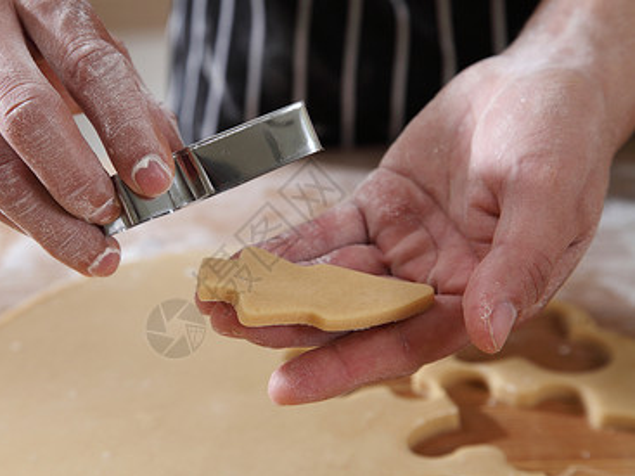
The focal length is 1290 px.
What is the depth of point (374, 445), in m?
0.54
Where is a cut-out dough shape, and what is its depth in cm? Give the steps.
Pixel: (307, 293)
Edges: (198, 281), (429, 305)
Size in pixels = sqrt((429 - 198)^2 + (305 - 281)^2) = 232 px
Physical size: about 9.1 cm
Distance = focal length * physical size / size in pixels = 1290 * 9.1 / 232 = 50.6 cm
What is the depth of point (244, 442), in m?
0.55
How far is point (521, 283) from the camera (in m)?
0.46
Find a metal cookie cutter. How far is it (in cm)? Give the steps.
Pixel: (224, 163)
Edges: (106, 225), (310, 122)
Size in pixels = sqrt((310 - 106)^2 + (225 - 122)^2) = 229 px
Physical size: about 8.2 cm
Distance = focal length * physical size / size in pixels = 1290 * 8.2 / 229 = 46.2 cm
